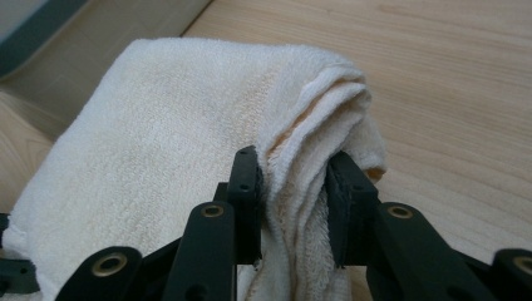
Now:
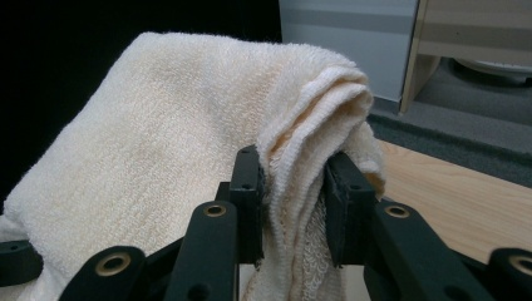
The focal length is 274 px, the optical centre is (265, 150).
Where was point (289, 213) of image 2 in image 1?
moved
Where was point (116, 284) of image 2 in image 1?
on the gripper
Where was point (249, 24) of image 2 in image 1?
out of view
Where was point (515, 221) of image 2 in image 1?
out of view
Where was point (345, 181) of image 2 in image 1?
on the gripper
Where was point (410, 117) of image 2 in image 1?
out of view
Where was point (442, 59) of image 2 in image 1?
out of view
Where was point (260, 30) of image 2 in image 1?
out of view
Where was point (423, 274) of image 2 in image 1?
on the gripper
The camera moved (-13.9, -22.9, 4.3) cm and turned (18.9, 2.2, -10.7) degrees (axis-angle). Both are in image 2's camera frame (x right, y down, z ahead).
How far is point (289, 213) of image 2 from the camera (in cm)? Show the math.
Match in image 1: it moved, so can't triangulate
Estimated depth ~ 8.4 cm
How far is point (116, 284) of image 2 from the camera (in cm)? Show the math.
Match in image 1: it moves with the camera, so can't triangulate
Estimated depth ~ 5.1 cm
